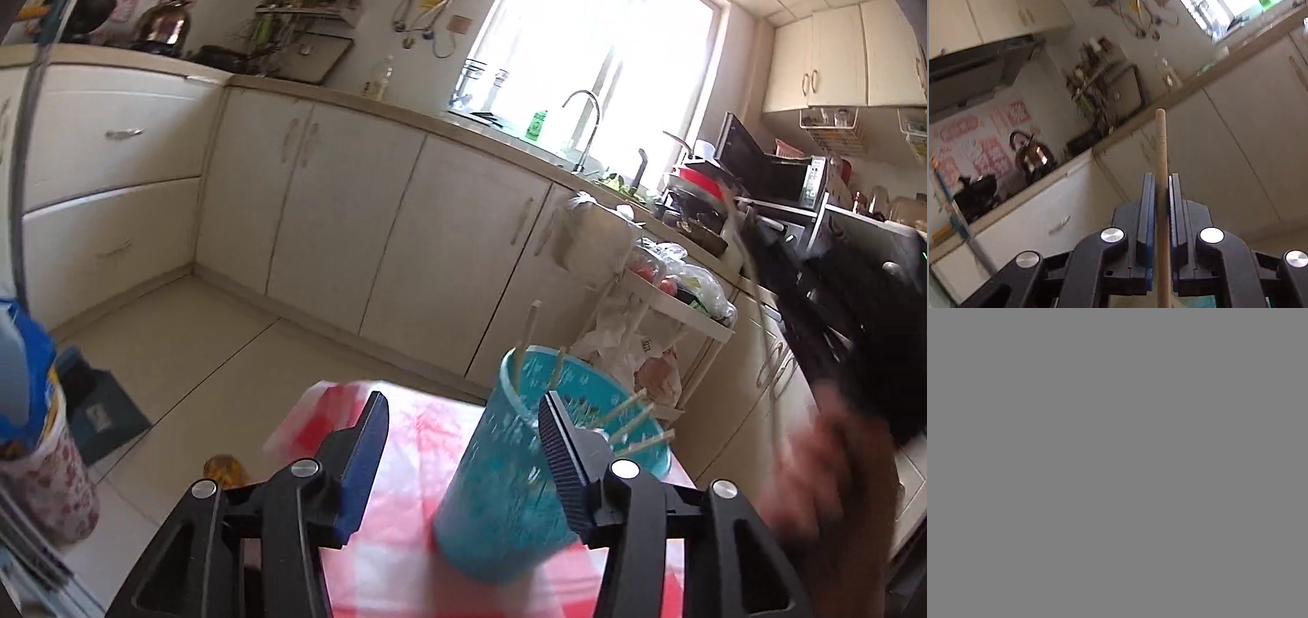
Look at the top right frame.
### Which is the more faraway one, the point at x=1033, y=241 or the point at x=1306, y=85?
The point at x=1033, y=241.

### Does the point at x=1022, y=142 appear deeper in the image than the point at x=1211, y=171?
Yes.

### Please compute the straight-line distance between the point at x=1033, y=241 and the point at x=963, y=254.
339 mm.

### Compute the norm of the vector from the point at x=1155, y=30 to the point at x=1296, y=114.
1068 mm.

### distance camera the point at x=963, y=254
948 mm.

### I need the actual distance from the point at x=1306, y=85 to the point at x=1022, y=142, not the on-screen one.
1520 mm.

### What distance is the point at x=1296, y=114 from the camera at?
760 mm.

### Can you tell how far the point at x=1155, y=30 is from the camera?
1534 mm.

